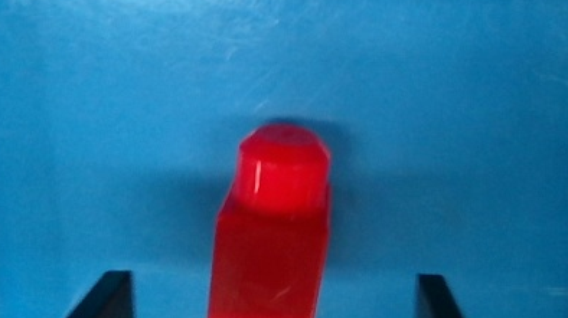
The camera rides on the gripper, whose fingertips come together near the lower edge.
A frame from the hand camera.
<question>How big is the gap between the gripper tips and the red block? Reply in plain English.</question>
<answer>Around 2.5cm, I'd say.</answer>
